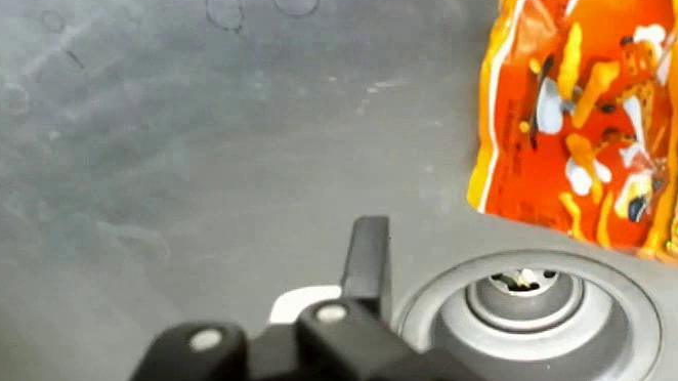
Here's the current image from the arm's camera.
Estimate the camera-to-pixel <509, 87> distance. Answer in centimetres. 19.8 cm.
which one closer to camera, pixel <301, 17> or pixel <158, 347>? Pixel <158, 347>.
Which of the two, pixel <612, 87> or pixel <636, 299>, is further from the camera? Pixel <636, 299>.
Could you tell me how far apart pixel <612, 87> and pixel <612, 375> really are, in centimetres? 20.0 cm.
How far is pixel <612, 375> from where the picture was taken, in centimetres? 33.6 cm.
